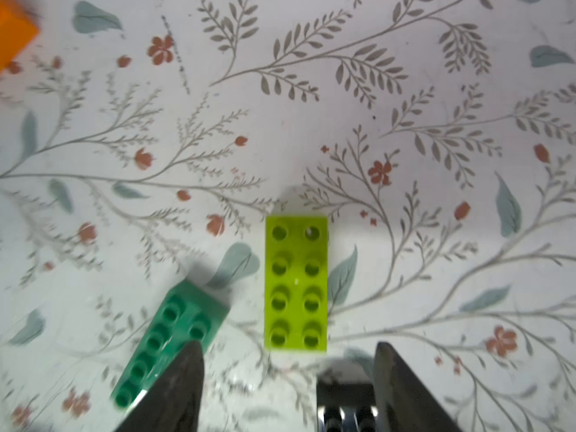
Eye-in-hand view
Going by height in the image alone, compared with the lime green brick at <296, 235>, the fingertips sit lower.
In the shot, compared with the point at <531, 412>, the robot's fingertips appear higher.
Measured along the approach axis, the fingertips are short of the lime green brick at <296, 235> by 62 mm.
